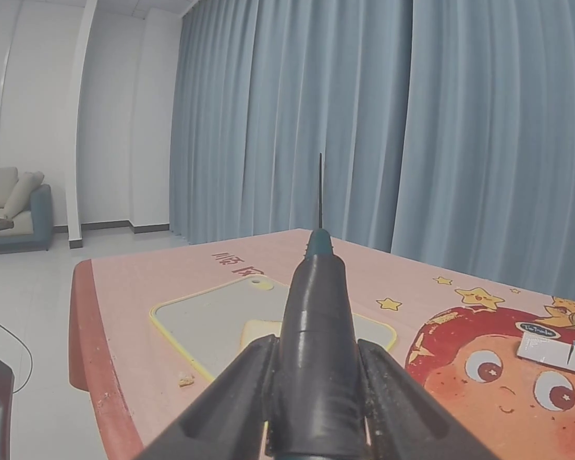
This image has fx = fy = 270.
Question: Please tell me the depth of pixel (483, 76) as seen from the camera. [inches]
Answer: 29.6 inches

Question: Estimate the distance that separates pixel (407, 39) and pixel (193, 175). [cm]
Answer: 235.3 centimetres

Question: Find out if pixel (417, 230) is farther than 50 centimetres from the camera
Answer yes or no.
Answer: Yes

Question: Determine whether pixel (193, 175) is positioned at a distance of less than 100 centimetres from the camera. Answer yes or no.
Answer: No

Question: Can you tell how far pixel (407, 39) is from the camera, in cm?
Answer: 91.0 centimetres

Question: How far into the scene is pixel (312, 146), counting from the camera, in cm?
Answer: 146.7 centimetres

